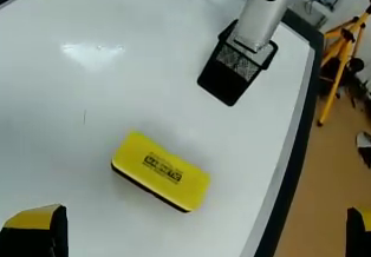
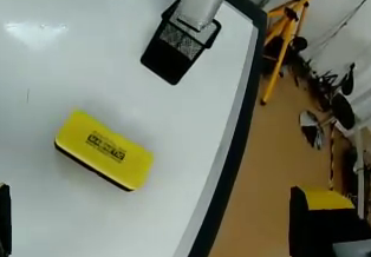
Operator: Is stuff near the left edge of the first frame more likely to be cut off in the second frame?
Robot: Yes
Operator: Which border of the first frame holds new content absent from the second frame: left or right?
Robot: Left
